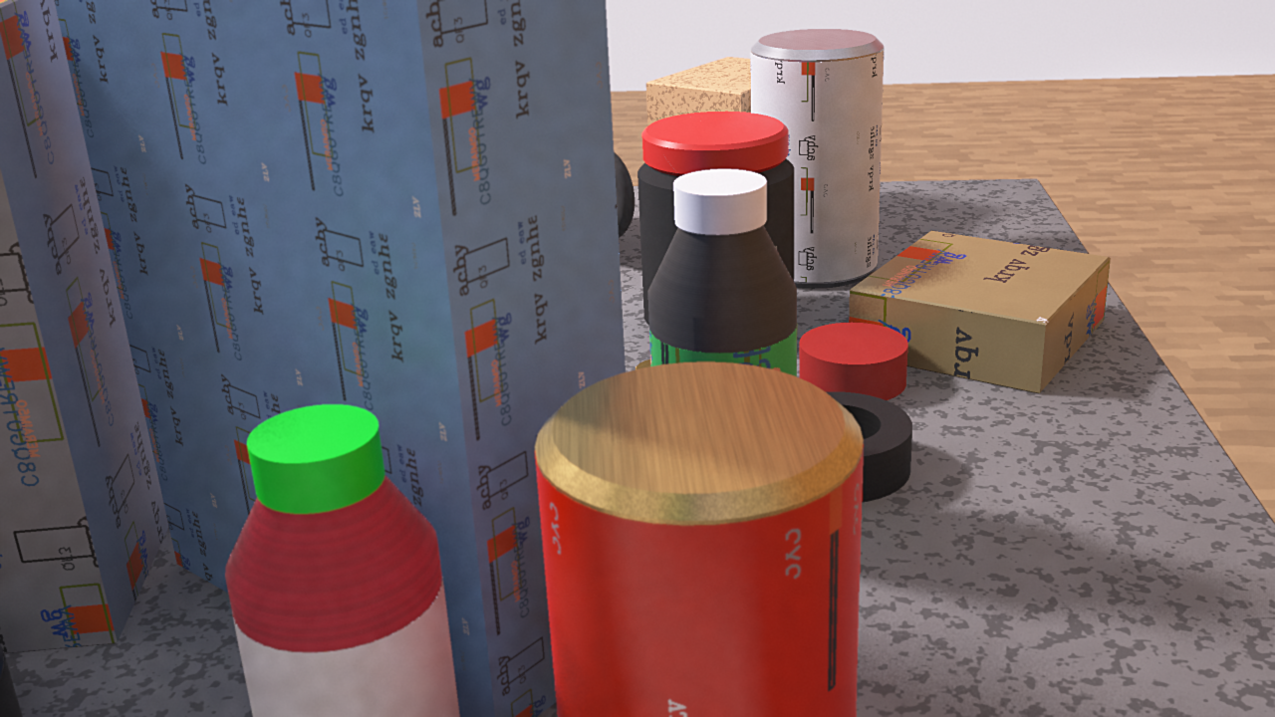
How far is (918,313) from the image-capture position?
0.569 meters

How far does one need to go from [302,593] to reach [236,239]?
11.2cm

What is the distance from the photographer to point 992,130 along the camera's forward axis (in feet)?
13.887

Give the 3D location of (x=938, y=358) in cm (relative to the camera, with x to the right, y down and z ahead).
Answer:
(13.1, 0.0, 57.1)

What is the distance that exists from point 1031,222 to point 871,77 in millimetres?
176

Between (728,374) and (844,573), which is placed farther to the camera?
(728,374)

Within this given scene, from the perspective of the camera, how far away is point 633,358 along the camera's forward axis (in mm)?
604

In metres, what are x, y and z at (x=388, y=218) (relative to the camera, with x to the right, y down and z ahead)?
(-0.059, -0.033, 0.313)

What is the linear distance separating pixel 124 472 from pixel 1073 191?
347.8 centimetres

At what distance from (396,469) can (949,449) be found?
24.6 cm

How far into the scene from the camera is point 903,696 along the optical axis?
0.375 meters

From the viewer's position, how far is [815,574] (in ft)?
0.914

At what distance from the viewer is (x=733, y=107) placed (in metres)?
0.686

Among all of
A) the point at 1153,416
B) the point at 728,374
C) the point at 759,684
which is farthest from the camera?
the point at 1153,416

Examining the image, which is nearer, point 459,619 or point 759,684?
point 759,684

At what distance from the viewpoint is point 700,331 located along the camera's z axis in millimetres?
421

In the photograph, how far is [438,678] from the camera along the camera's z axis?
0.323 m
